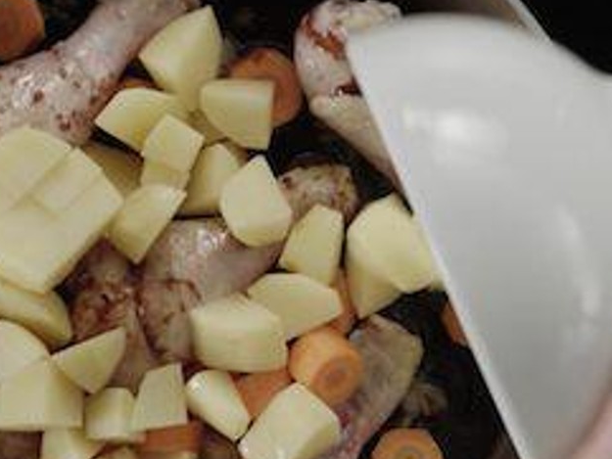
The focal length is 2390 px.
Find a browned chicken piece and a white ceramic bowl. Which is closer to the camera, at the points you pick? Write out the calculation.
Browned chicken piece: pixel (51, 77), depth ≈ 82.1 cm
White ceramic bowl: pixel (527, 208), depth ≈ 62.0 cm
Compare the depths: 62.0 < 82.1
Closer to the camera: white ceramic bowl
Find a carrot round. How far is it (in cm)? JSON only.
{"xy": [326, 364], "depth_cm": 81.1}
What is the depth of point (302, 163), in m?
0.851
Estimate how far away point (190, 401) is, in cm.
82.1
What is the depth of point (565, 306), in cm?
61.6
